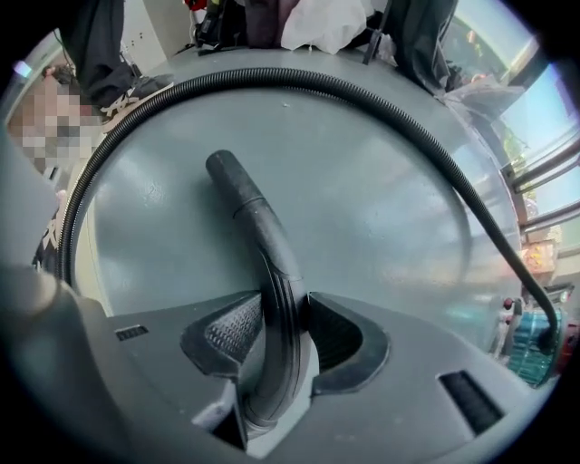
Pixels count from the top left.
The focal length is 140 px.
1. how far between the spot at (280, 170) and the spot at (339, 236)
Give it in centimeters. Round it. Leave out the unit.
12
2. Distance of the spot at (366, 276) from the lens, in centimeters? Round it. Leave out the unit.
16
3. closer to camera: the spot at (341, 134) or the spot at (339, 236)?
spot at (339, 236)
4. How far is the spot at (324, 176) located from the spot at (216, 109), in centimeters? Round it. Leave out the unit.
24
5. How far off is the spot at (216, 109) from whoever took this picture, in centimeters? Round it. Leave out the unit.
19
6. From where this photo was taken, how far away is the spot at (324, 176), in centimeters? Round it. Leave out the unit.
18
